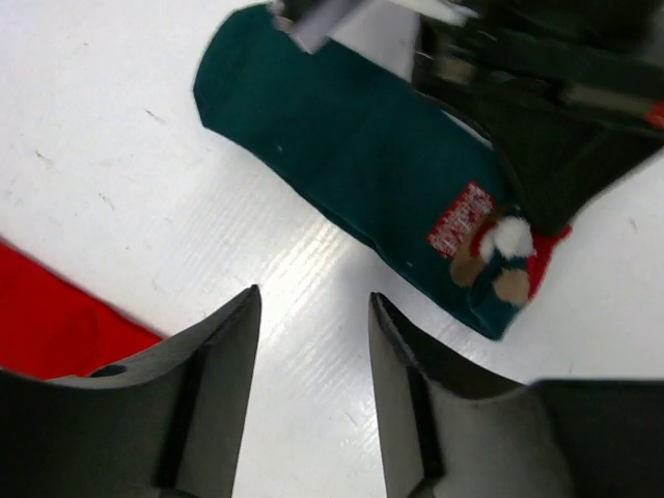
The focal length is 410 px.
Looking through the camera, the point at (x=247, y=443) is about 260 mm away.
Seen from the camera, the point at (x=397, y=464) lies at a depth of 87 mm.
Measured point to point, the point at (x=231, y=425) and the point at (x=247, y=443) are 170 mm apart.
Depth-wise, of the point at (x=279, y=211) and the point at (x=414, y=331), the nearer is the point at (x=414, y=331).
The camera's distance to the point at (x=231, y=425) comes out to 110 mm.
